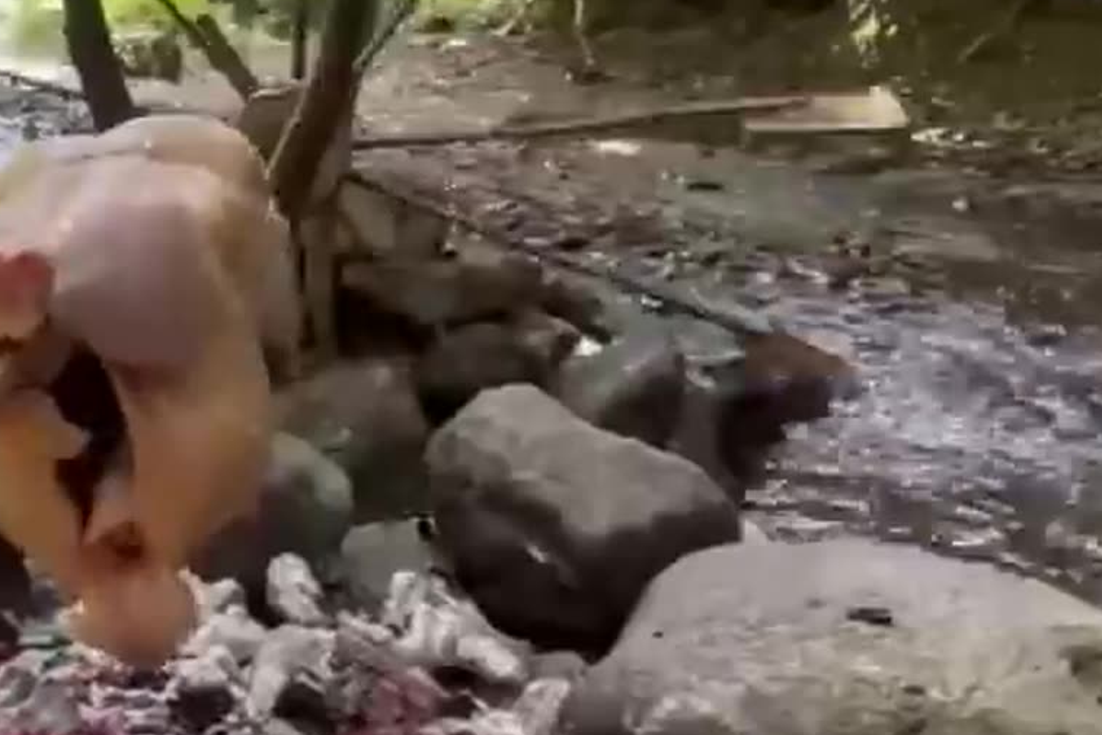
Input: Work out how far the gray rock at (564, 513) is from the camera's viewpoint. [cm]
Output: That's 199.3 centimetres.
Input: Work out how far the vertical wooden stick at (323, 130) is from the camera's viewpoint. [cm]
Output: That's 216.6 centimetres.
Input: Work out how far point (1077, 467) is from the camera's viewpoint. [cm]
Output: That's 227.2 centimetres.
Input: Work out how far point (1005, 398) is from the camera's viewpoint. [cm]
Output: That's 243.2 centimetres.
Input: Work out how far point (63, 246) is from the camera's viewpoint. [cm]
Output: That's 155.0 centimetres.
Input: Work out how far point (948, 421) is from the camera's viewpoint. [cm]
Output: That's 238.4 centimetres.
